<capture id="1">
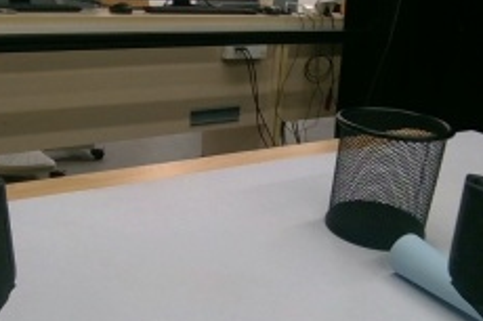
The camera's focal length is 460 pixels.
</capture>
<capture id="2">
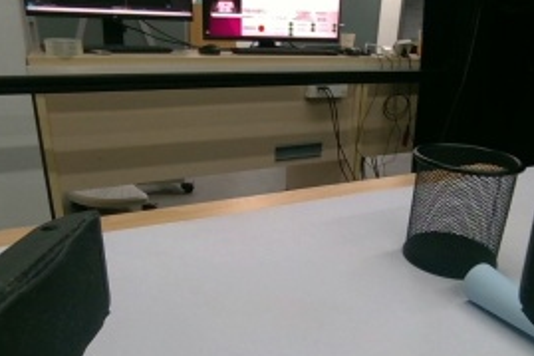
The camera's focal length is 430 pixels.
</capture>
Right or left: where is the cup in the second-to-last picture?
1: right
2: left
1

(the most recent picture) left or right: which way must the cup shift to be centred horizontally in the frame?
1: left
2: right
1

